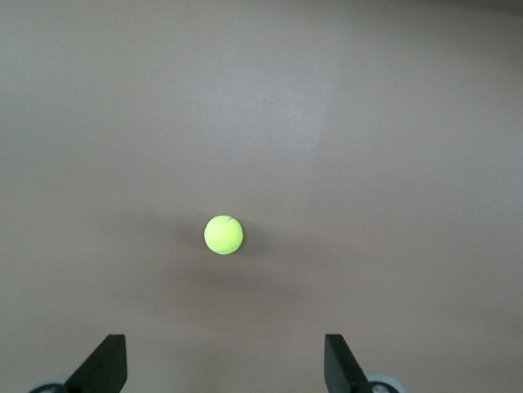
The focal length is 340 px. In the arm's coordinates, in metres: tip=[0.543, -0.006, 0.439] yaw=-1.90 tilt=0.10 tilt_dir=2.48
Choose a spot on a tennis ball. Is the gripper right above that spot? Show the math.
Tennis ball: pixel (222, 230)
Going straight down, the gripper lands at: (250, 201)
Offset right in the picture ≈ -0.045 m
Offset up in the picture ≈ -0.040 m
Picture right, in the arm's axes = (cos(yaw), sin(yaw)) = (cos(-1.90), sin(-1.90)) = (-0.323, -0.946)
Picture up, in the arm's axes = (-sin(yaw), cos(yaw)) = (0.946, -0.323)
Move = offset right × picture right + offset up × picture up = -0.045 × (-0.323, -0.946) + (-0.040) × (0.946, -0.323) = (-0.023, 0.055) m
New position = tip + move = (0.543, -0.006) + (-0.023, 0.055) = (0.520, 0.049) m
Length of the move = √((-0.023)² + 0.055²) = 0.060 m
Lined up (within 0.02 m)? 0.060 ≥ 0.02, so no
